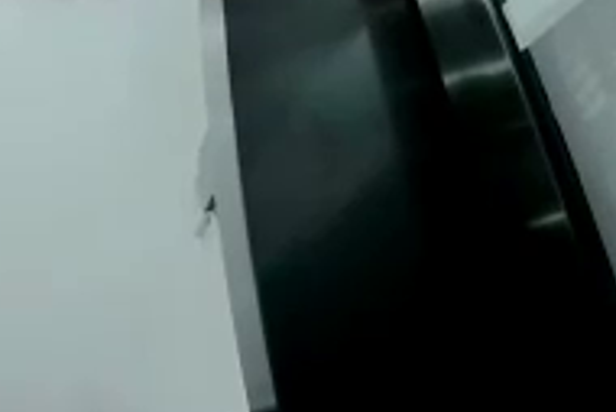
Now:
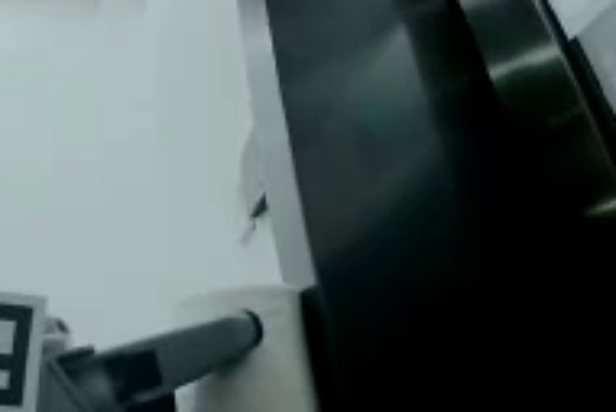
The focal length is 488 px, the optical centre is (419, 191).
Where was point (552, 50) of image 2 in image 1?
[504, 60]
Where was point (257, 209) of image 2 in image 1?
[209, 205]
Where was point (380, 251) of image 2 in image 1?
[319, 251]
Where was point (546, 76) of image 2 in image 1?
[496, 86]
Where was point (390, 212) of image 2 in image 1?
[332, 213]
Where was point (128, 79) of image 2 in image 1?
[100, 61]
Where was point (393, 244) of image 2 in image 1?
[333, 245]
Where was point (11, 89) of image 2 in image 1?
out of view
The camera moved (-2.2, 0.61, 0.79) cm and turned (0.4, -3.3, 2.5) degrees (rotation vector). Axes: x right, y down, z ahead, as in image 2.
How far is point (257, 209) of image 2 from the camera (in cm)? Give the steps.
Same point in image 1: (209, 205)
Lens distortion: too large to triangulate
Estimated depth: about 56.6 cm
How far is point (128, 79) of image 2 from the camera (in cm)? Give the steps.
Same point in image 1: (100, 61)
Lens distortion: too large to triangulate
Estimated depth: about 355.9 cm
